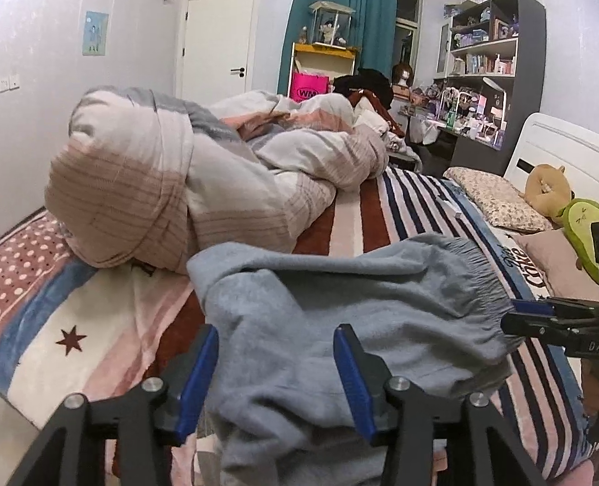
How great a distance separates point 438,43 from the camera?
7.413 feet

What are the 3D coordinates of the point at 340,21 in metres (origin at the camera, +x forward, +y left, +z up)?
(2.139, -0.456, 2.207)

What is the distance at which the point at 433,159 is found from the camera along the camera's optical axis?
1.83 m

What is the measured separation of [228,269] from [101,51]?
2.66 m

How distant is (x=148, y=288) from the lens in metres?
0.41

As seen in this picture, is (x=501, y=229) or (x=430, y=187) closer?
(x=501, y=229)

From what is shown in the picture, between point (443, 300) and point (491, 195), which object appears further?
point (491, 195)

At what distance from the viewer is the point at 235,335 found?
14.2cm

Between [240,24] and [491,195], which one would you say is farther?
[240,24]

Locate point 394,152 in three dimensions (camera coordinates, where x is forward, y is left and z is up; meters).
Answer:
(2.013, -0.745, 0.704)

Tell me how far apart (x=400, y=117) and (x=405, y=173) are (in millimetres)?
1815

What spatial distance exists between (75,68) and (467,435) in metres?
2.57

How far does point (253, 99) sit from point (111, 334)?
664 millimetres

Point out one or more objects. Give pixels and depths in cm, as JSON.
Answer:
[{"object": "rolled quilt", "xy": [169, 192], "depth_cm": 35.6}, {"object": "grey pants", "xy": [324, 315], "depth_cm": 20.2}, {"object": "striped bed", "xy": [398, 219], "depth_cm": 83.8}]

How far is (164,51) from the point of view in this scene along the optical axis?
2374 mm

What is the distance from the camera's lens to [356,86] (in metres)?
1.97

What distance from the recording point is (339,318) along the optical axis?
20.3 centimetres

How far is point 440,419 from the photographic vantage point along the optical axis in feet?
0.20
